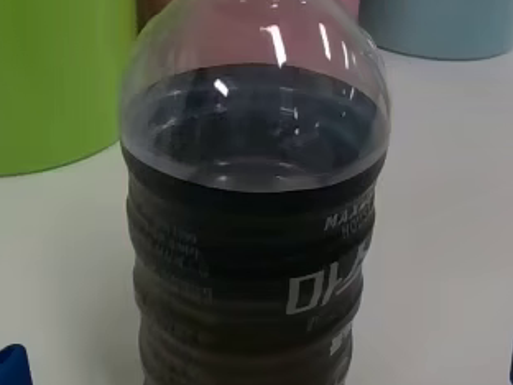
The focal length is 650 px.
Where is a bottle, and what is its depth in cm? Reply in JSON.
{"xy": [254, 137], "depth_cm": 13.6}
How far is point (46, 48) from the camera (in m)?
0.319
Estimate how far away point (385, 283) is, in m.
0.283
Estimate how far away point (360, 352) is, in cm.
24.9
